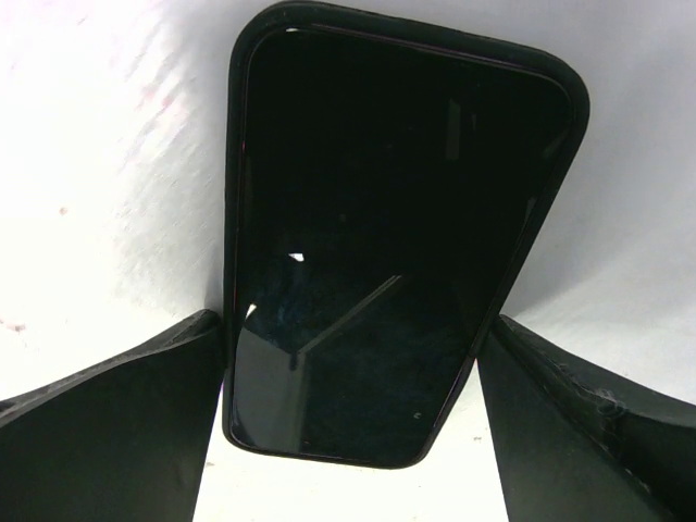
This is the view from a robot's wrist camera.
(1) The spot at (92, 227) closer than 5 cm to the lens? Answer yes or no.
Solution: no
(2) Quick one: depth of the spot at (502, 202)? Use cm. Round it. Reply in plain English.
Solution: Roughly 12 cm.
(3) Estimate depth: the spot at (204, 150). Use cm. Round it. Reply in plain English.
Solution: The camera is 12 cm from the spot at (204, 150).
